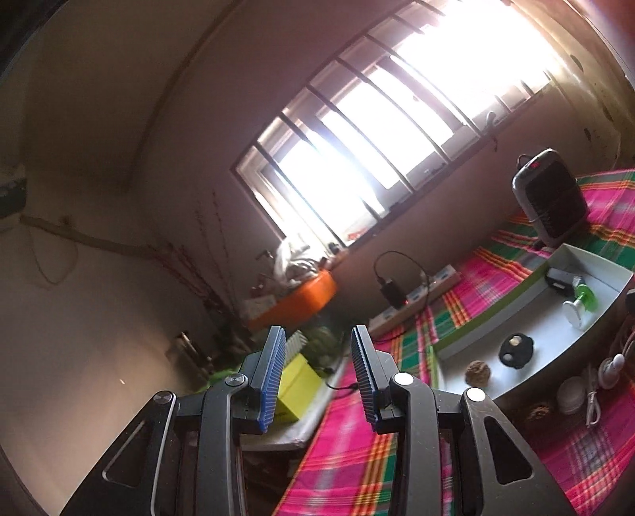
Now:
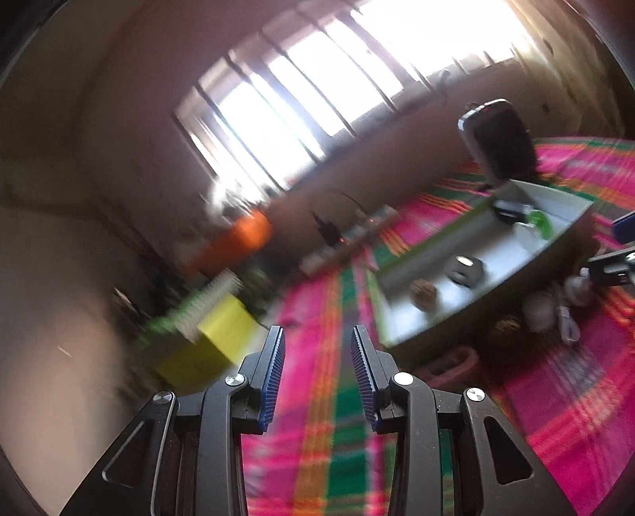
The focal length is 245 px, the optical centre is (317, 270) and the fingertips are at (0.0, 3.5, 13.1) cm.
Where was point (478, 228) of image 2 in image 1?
[530, 297]
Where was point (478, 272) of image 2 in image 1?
[526, 352]
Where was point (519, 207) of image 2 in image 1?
[569, 277]
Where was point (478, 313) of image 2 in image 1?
[518, 399]
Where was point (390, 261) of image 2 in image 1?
[449, 330]
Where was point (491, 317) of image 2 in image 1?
[530, 403]
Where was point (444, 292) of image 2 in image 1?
[495, 373]
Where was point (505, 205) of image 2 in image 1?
[556, 274]
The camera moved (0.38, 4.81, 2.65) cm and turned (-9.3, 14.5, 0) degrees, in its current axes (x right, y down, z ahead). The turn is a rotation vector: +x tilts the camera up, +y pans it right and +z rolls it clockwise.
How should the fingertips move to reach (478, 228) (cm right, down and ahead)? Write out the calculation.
Same point in image 1: (530, 297)
Lens distortion: too large to triangulate
Estimated depth ≈ 26.4 cm
Right of the camera ≈ 20.7 cm
Down from the camera ≈ -5.4 cm
Offset = (right, down, depth) − fingertips = (20.7, -5.4, 26.4) − (0.0, 3.5, 13.1) = (20.7, -8.9, 13.3) cm
Is that point where the fingertips would close? no
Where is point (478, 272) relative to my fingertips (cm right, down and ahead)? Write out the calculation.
Same point in image 1: (526, 352)
Lens distortion: too large to triangulate
Estimated depth ≈ 19.9 cm
Right of the camera ≈ 15.4 cm
Down from the camera ≈ 0.3 cm
Offset = (right, down, depth) − fingertips = (15.4, 0.3, 19.9) − (0.0, 3.5, 13.1) = (15.4, -3.2, 6.8) cm
Is that point where the fingertips would close? no
